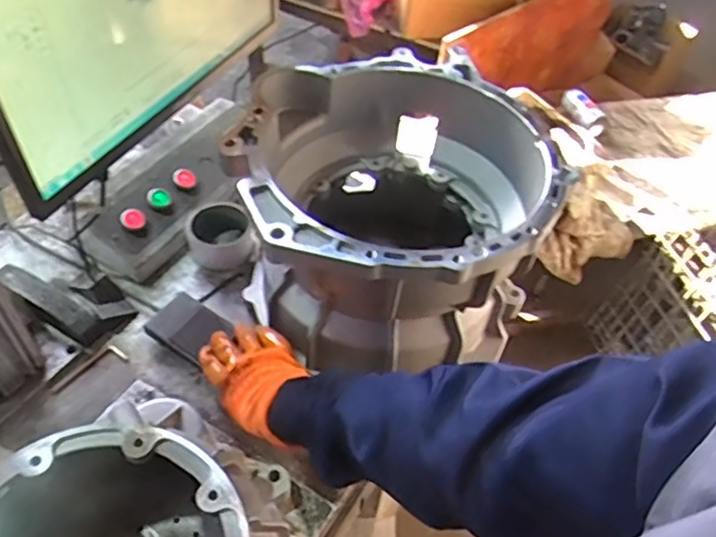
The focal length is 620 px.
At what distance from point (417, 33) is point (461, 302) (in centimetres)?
161.8

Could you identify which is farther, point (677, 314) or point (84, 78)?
point (677, 314)

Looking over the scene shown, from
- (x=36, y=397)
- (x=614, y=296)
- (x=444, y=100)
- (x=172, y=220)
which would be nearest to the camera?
(x=36, y=397)

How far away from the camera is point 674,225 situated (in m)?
1.440

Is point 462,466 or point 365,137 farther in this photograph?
point 365,137

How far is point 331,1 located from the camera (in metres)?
2.054

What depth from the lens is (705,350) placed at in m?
0.266

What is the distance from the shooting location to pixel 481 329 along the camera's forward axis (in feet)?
2.540

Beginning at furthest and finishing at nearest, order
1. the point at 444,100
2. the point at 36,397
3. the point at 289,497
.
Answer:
the point at 444,100, the point at 36,397, the point at 289,497

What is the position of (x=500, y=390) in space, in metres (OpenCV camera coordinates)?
(0.086, 0.074, 0.375)

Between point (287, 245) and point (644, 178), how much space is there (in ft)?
4.475

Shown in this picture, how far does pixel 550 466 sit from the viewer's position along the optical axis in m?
0.306

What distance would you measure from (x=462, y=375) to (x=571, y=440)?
110mm

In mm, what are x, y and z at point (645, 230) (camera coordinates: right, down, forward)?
(671, -88, 1462)

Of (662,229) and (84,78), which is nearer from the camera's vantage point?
(84,78)

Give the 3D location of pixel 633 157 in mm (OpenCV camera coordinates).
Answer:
(740, -297, 1679)

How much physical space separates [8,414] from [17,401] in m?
0.016

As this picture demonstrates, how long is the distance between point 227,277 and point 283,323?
16.0 cm

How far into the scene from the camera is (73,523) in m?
0.590

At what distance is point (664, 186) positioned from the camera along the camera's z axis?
1.587 meters

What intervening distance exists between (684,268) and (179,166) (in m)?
1.091

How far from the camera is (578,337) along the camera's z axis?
179.8 cm

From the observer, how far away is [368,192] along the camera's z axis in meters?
0.888
